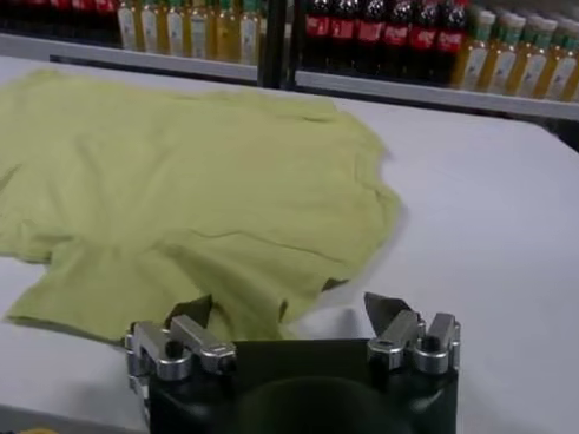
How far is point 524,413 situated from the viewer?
20.1 cm

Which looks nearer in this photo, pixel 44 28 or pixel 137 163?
pixel 137 163

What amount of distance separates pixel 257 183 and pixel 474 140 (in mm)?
341

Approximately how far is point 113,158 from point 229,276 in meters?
0.22

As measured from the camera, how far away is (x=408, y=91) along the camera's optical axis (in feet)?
3.56

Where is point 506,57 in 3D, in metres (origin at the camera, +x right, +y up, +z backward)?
(0.568, 0.418, -1.036)

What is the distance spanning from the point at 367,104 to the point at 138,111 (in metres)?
0.35

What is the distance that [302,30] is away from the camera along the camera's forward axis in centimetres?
106.2

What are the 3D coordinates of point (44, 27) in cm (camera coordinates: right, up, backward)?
(-74.2, 57.1, -116.2)

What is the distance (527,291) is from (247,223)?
0.21 m

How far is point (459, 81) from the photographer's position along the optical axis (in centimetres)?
108.8

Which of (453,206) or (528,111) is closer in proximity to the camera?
(453,206)

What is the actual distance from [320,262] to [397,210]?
119mm

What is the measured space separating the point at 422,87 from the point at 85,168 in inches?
37.65

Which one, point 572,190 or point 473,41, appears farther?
point 473,41

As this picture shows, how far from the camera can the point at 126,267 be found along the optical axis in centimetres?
25.8

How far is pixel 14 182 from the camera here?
333mm

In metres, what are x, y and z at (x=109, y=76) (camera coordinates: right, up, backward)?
(-0.299, 0.233, -0.640)

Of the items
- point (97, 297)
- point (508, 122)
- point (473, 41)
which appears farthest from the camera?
point (473, 41)

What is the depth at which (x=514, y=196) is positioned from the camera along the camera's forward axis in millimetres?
413

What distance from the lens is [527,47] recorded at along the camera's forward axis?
40.38 inches

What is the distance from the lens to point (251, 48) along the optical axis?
1.11 meters

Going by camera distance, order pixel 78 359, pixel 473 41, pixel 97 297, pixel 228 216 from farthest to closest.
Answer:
1. pixel 473 41
2. pixel 228 216
3. pixel 97 297
4. pixel 78 359
